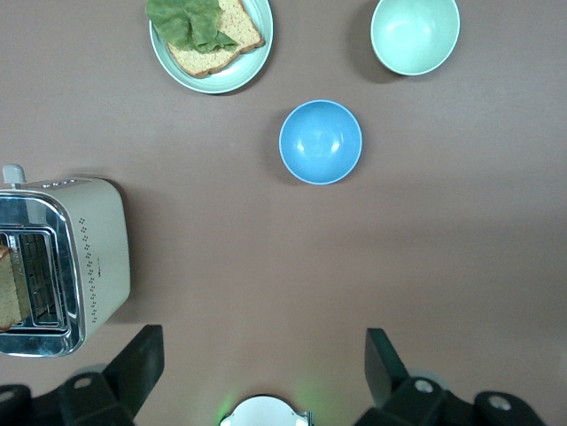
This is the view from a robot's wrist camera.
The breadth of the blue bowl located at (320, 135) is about 135 mm.
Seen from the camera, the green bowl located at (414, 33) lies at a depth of 562 mm.
